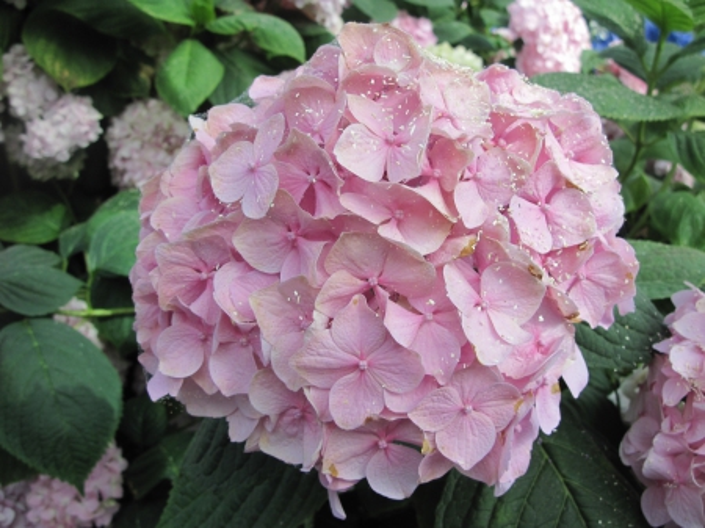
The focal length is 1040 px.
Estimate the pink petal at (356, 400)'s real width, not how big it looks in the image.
0.021 m wide.
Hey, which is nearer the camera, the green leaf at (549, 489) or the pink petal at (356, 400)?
I'd say the pink petal.
